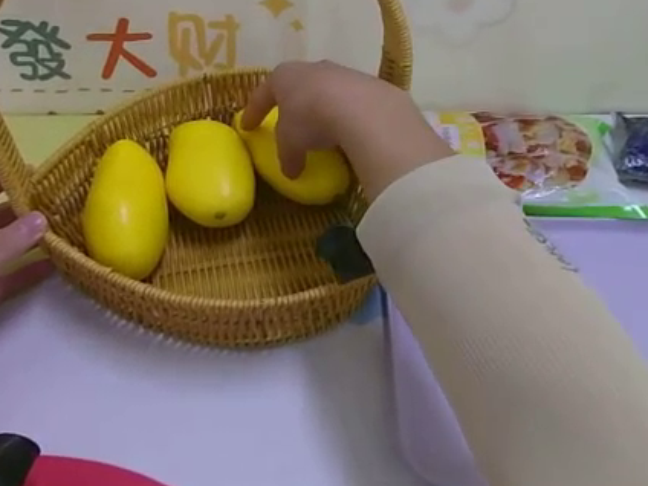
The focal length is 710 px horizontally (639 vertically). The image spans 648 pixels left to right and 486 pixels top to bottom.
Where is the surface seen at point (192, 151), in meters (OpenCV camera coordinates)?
(-0.100, -0.077, 0.528)

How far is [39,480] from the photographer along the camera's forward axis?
42.5cm

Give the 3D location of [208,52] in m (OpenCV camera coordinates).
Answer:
(-0.100, -0.182, 0.588)

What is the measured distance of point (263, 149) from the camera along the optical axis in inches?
20.84

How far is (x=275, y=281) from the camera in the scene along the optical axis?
19.73 inches

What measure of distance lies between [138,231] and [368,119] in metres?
0.189

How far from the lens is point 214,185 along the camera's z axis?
49.7cm

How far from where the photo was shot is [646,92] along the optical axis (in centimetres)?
62.8

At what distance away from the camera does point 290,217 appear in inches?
21.52

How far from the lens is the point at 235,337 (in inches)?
18.48

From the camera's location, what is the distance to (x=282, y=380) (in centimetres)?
46.6

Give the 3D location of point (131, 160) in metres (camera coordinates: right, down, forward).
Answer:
(-0.140, -0.066, 0.503)

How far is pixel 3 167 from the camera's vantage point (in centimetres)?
40.5

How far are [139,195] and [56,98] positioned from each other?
20.1cm
